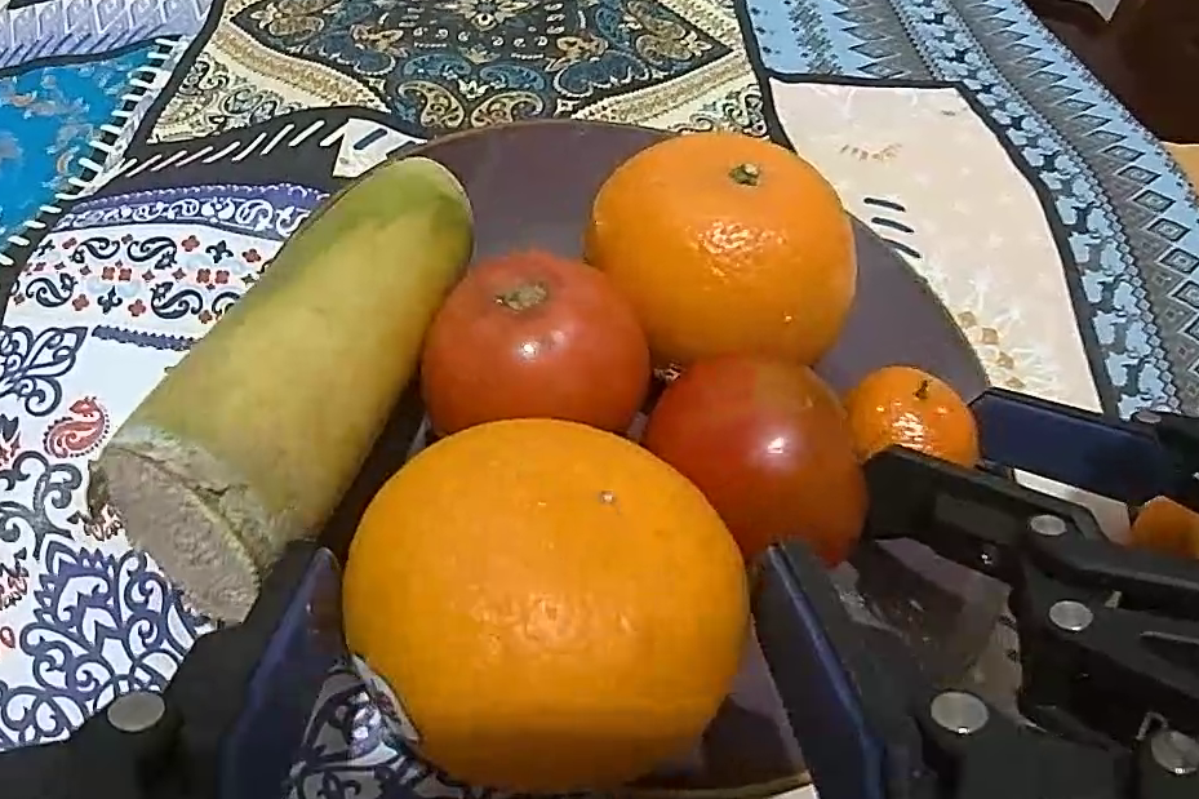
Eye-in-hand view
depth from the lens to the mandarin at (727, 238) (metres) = 0.17
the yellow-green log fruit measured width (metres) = 0.03
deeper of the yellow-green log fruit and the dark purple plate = dark purple plate
